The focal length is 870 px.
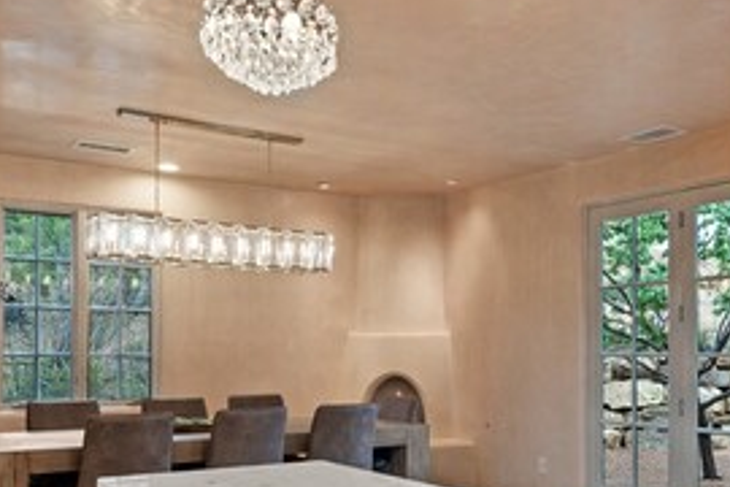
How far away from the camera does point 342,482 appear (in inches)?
90.4

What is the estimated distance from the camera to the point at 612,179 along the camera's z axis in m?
6.36

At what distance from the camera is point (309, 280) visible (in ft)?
26.0

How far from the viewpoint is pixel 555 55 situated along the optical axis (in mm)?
4286

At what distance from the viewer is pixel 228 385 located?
293 inches

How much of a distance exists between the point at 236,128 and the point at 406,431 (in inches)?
87.8

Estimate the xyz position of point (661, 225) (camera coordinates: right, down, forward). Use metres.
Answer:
(2.10, -0.12, 6.07)

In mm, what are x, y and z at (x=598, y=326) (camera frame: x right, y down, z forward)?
(1770, 622, 6419)

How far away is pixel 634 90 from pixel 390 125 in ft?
5.21

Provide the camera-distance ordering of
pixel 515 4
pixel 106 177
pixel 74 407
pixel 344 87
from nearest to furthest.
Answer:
1. pixel 515 4
2. pixel 344 87
3. pixel 74 407
4. pixel 106 177

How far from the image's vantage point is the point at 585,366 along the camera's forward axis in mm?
6423

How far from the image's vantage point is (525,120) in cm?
550

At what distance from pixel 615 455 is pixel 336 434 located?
233 centimetres

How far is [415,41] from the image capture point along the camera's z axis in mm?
4190

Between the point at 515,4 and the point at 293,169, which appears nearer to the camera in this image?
the point at 515,4

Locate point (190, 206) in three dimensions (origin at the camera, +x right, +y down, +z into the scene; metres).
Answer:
(-1.39, -0.26, 7.45)

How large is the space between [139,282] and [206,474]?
491 cm

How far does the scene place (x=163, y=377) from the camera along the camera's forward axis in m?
7.13

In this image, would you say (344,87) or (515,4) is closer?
(515,4)

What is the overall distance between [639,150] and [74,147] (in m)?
3.94

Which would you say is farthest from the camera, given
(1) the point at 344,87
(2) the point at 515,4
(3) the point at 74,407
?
(3) the point at 74,407

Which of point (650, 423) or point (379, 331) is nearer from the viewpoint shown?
point (650, 423)

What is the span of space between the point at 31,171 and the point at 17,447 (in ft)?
9.07
